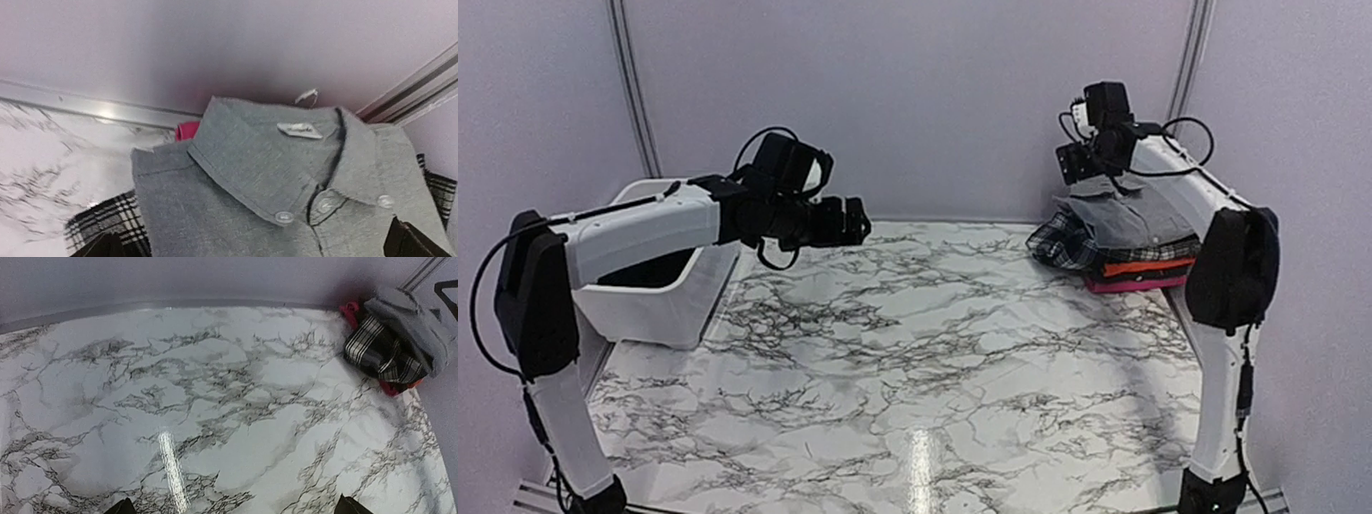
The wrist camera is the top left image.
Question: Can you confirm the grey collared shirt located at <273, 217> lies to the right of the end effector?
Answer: yes

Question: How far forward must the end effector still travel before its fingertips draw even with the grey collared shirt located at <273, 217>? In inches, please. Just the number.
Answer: 3.0

